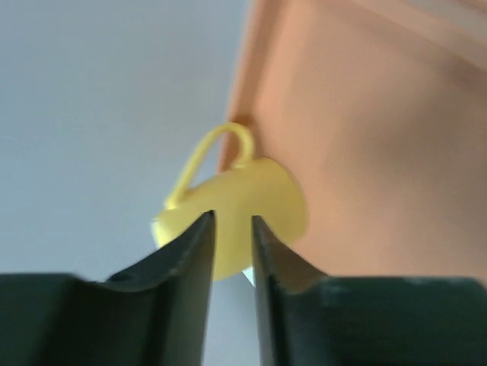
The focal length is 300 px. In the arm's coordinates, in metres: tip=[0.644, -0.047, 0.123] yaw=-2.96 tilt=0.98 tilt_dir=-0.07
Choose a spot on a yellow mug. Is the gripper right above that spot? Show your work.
Yellow mug: pixel (256, 187)
Spot straight below the gripper: (353, 162)
Offset right in the image ≈ -0.055 m
Offset up in the image ≈ -0.041 m
Image right, in the arm's axes = (cos(yaw), sin(yaw)) = (cos(-2.96), sin(-2.96)) = (-0.984, -0.181)
Image up, in the arm's axes = (-sin(yaw), cos(yaw)) = (0.181, -0.984)
Move = offset right * image right + offset up * image up = -0.055 * (-0.984, -0.181) + (-0.041) * (0.181, -0.984) = (0.047, 0.050) m
Target = tip + move = (0.644, -0.047) + (0.047, 0.050) = (0.691, 0.003) m
Length of the move = sqrt(0.047^2 + 0.050^2) = 0.069 m
Lined up (within 0.02 m)? 0.069 >= 0.02, so no
